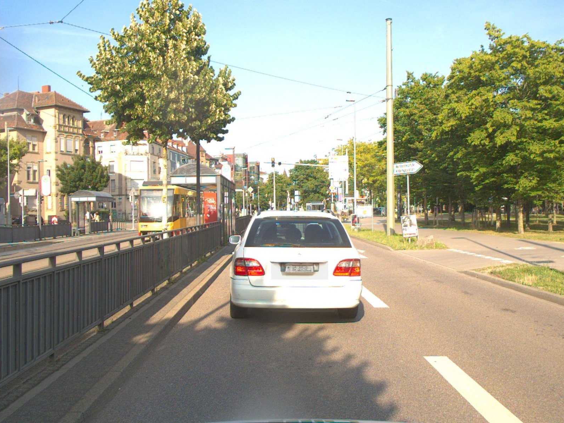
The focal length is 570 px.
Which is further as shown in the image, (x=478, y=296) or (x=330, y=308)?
(x=478, y=296)

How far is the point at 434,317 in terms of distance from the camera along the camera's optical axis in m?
8.07

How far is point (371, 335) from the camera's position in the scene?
22.3 feet

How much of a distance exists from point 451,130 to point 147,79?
21539 mm

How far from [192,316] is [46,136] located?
78.5 meters

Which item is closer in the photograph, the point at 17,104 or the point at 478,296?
the point at 478,296

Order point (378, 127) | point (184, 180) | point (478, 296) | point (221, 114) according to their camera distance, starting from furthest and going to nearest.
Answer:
point (378, 127)
point (184, 180)
point (221, 114)
point (478, 296)

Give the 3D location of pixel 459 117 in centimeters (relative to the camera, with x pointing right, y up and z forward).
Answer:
(874, 442, 2807)

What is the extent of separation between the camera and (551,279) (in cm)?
1133

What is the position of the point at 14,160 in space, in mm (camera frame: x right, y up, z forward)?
(-28791, 5225, 61439)

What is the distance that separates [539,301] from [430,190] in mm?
31724

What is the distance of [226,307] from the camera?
28.9 feet

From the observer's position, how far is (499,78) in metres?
27.6

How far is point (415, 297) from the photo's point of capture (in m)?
9.88

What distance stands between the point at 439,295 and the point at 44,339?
7190 mm

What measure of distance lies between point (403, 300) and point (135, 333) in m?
4.75

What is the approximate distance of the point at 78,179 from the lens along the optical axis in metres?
72.1

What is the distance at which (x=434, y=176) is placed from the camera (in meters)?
37.5

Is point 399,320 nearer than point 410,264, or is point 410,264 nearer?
point 399,320

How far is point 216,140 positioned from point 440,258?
8531mm

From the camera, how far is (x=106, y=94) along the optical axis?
1224 cm

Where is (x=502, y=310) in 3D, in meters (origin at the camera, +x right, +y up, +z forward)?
(3.36, -1.43, 8.69)

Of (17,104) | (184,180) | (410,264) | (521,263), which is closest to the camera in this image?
(521,263)
